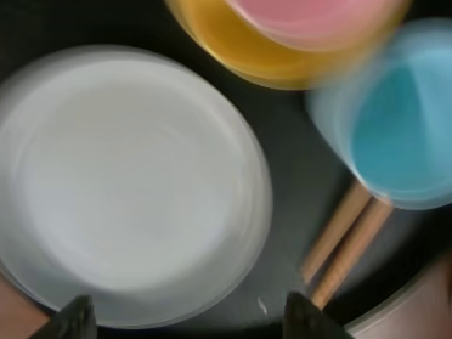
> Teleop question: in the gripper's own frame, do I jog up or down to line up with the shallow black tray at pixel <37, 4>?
up
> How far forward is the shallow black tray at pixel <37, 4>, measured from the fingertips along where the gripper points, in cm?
18.1 cm
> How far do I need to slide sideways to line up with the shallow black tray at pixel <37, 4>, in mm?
left by 91 mm
